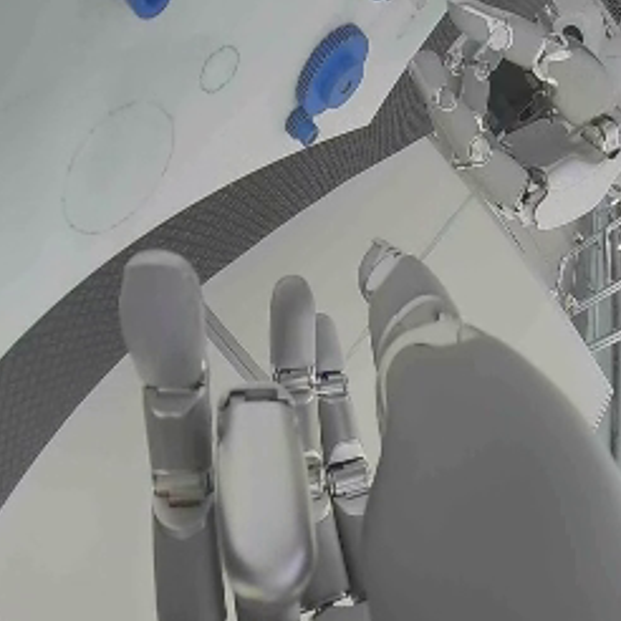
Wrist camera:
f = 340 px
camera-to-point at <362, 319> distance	1097 millimetres
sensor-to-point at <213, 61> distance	167 millimetres
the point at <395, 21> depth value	250 millimetres
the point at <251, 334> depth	1129 millimetres
